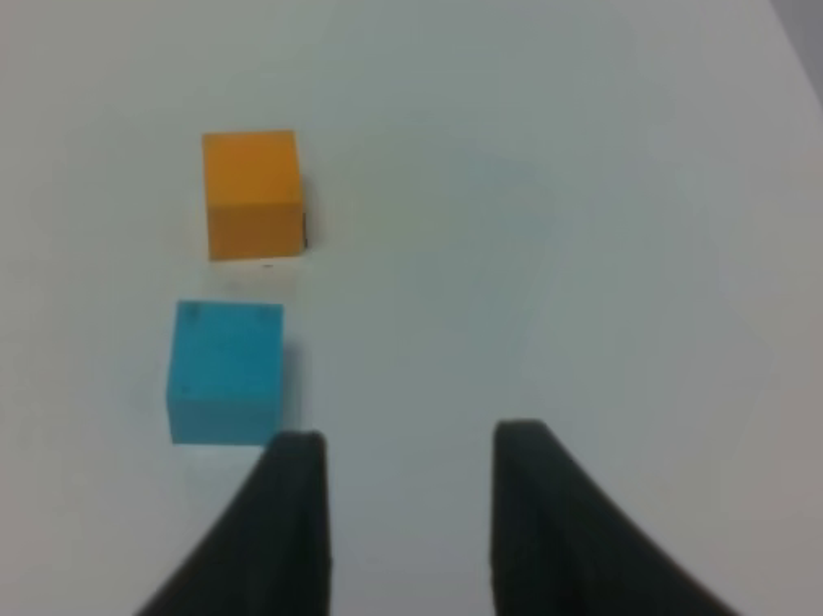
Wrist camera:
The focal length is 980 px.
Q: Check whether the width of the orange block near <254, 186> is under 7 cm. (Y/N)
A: Y
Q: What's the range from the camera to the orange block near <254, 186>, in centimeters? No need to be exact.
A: 41 cm
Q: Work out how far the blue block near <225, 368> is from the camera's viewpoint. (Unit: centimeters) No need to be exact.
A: 36 cm
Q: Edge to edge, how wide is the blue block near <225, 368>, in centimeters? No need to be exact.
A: 4 cm
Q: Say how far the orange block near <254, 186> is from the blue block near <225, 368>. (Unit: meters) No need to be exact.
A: 0.08 m
